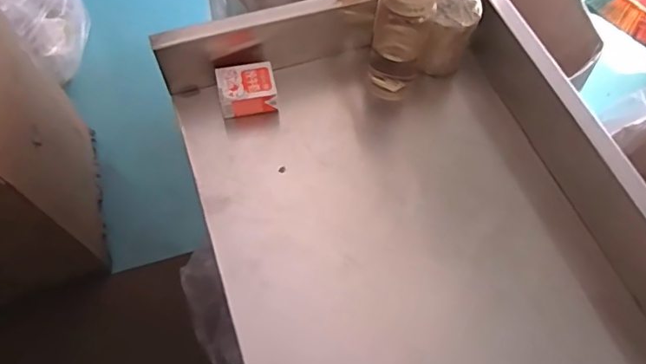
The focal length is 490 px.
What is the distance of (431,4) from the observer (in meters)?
0.643

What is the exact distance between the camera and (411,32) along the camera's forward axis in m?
0.738

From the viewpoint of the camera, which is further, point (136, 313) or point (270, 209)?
point (136, 313)

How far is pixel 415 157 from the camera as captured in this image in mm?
899

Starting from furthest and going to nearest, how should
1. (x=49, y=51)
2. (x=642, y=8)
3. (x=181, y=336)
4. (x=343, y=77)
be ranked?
(x=642, y=8), (x=49, y=51), (x=181, y=336), (x=343, y=77)

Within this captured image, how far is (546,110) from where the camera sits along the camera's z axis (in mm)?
706

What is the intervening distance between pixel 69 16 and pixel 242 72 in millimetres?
1502

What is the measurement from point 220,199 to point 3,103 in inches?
28.10

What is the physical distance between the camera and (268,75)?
2.475 feet

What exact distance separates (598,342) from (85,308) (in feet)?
4.740

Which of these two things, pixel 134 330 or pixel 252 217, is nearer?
pixel 252 217

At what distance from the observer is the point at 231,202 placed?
2.279 ft

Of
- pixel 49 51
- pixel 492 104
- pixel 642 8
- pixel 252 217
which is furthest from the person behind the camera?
pixel 642 8

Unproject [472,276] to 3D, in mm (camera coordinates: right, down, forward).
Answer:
(199, 125, 638)

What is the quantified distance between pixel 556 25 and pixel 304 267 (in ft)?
3.370

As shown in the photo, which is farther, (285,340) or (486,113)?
(486,113)

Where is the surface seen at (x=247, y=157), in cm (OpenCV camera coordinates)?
(-11.4, -3.7, 74.0)

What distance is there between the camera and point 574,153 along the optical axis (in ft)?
2.224

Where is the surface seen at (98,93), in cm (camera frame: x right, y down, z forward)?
(-99.7, -39.5, 219.5)

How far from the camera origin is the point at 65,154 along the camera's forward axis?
1.327m

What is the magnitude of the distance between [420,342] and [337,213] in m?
0.205

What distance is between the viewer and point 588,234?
27.06 inches

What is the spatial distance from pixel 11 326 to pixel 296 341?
130.6cm
